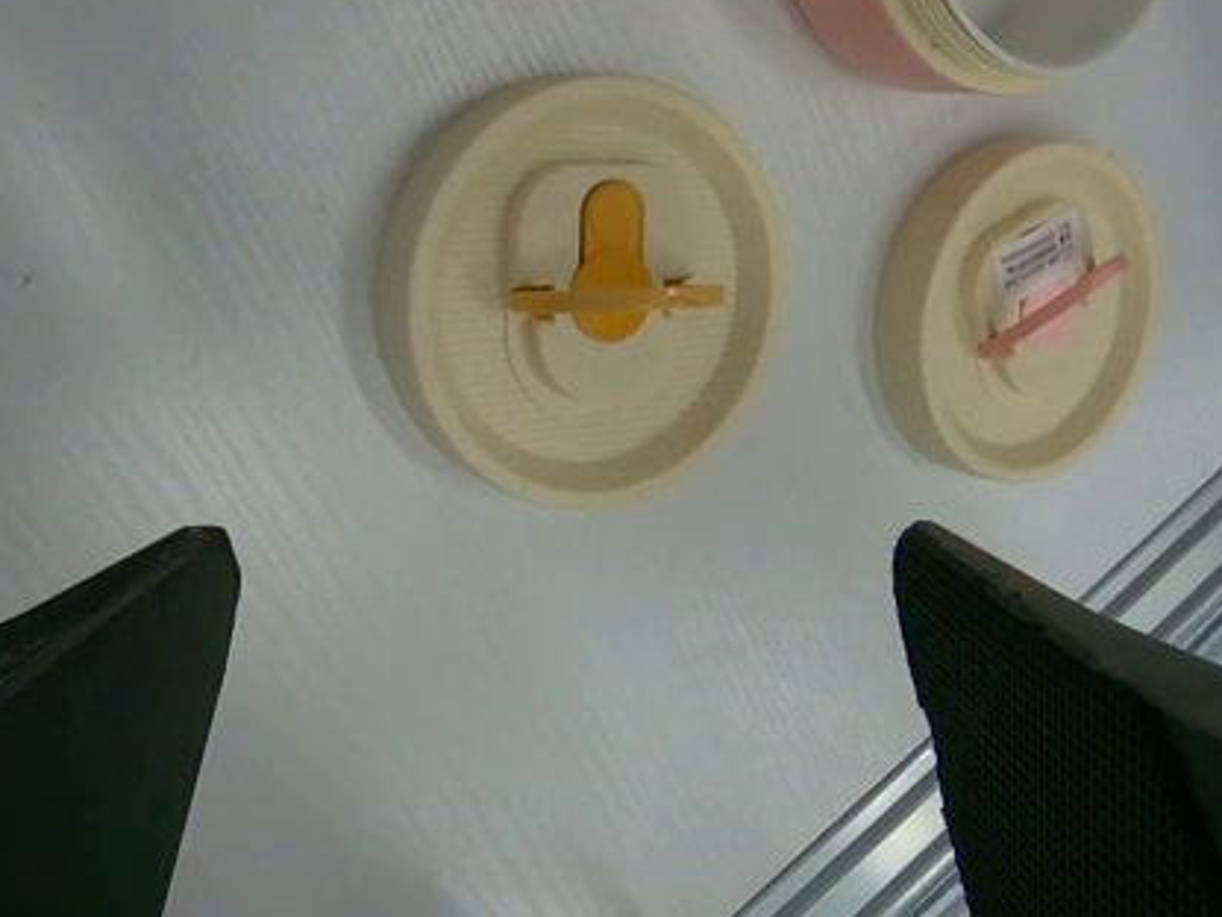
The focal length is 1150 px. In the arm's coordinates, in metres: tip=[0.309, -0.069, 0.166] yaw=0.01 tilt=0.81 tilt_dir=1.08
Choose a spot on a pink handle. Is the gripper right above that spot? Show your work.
Pink handle: pixel (1011, 339)
Spot straight below the gripper: (284, 388)
Gap right in the image ≈ 0.229 m
Gap up in the image ≈ 0.001 m
Image right, in the arm's axes = (cos(yaw), sin(yaw)) = (cos(0.01), sin(0.01)) = (1.000, 0.010)
Image up, in the arm's axes = (-sin(yaw), cos(yaw)) = (-0.010, 1.000)
Move = gap right * image right + gap up * image up = 0.229 * (1.000, 0.010) + 0.001 * (-0.010, 1.000) = (0.229, 0.003) m
Target = tip + move = (0.309, -0.069) + (0.229, 0.003) = (0.538, -0.066) m
Length of the move = sqrt(0.229^2 + 0.003^2) = 0.229 m
Lined up (within 0.02 m)? 0.229 >= 0.02, so no
